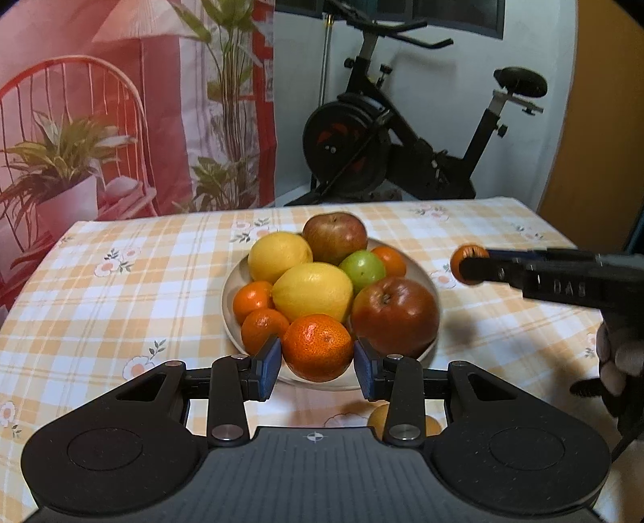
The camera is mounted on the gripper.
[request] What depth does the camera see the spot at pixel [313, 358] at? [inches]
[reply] 5.7
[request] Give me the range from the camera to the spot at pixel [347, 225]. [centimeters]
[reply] 29.2
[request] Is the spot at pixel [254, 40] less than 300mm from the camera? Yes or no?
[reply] no
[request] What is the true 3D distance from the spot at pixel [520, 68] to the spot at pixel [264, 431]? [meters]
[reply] 1.126
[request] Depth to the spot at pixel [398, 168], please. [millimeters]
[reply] 1243
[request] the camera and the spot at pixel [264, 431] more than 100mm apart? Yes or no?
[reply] no
